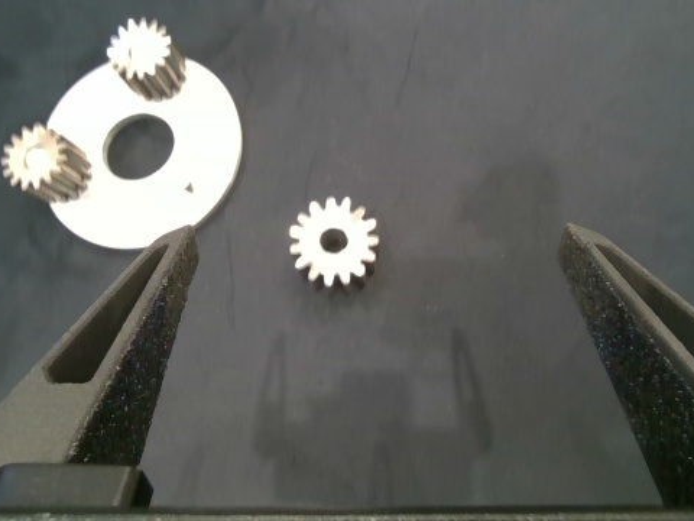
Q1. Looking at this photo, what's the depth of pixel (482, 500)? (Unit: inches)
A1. It's 10.0 inches away.

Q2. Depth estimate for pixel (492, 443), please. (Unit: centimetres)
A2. It's 26.1 centimetres away.

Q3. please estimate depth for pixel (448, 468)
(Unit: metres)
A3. Roughly 0.260 metres.

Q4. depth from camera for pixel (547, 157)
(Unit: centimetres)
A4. The depth is 29.8 centimetres.

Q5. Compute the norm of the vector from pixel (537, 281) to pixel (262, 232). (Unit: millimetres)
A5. I get 170 millimetres.

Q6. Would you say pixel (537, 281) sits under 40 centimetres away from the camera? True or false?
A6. true

